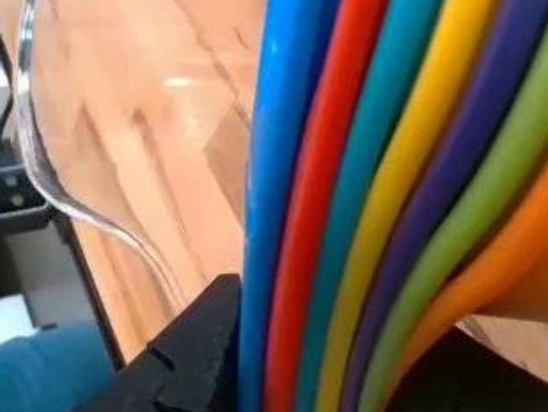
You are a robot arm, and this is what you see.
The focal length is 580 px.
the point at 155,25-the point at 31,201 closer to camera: the point at 155,25
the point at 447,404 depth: 63 mm
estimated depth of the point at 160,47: 301 mm
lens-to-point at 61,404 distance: 736 mm
